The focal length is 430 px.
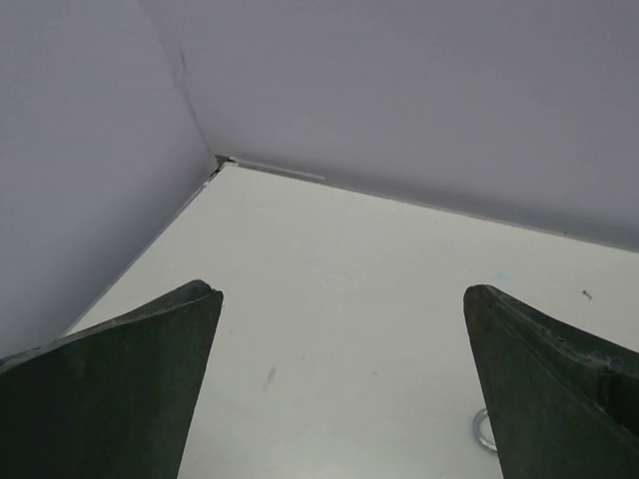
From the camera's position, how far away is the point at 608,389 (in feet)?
0.218

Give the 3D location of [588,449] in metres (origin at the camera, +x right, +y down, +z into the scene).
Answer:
(0.047, 0.037, 0.072)

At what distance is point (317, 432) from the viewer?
0.375 meters

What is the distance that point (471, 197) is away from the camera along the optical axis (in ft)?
1.710

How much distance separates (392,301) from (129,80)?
45.6 centimetres

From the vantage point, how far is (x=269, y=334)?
0.449 metres

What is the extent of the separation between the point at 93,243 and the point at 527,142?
559 mm

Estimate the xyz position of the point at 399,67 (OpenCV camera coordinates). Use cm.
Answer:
(8.6, -18.3, 44.9)

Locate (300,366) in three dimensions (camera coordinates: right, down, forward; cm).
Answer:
(-1.8, 12.3, 41.8)

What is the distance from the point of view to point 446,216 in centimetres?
50.2

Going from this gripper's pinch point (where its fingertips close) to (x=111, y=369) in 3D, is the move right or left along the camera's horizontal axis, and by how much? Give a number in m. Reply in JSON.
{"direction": "left", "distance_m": 0.048}

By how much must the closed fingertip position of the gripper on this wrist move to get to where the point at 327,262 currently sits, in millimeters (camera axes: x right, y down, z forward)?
(3, 9, 346)

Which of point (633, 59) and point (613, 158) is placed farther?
point (613, 158)

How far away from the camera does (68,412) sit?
0.073 metres

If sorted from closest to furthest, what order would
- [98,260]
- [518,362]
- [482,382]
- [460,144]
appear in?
[518,362] → [482,382] → [460,144] → [98,260]

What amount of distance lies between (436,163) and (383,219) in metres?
0.093

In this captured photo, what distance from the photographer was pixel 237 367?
43.2 cm

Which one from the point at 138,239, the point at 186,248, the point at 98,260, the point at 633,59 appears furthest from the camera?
the point at 138,239

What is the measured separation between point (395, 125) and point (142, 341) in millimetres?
458

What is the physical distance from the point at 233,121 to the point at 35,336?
39.2 centimetres

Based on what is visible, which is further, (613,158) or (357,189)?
(357,189)

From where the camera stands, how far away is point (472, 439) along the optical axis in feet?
1.126

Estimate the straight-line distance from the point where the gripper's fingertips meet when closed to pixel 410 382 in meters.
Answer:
0.272

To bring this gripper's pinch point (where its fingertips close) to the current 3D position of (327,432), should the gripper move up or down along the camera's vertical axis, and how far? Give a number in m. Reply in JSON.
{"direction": "down", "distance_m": 0.150}

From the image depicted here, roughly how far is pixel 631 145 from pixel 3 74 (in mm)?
629

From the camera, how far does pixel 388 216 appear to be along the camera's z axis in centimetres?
52.1

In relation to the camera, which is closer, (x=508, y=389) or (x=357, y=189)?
(x=508, y=389)
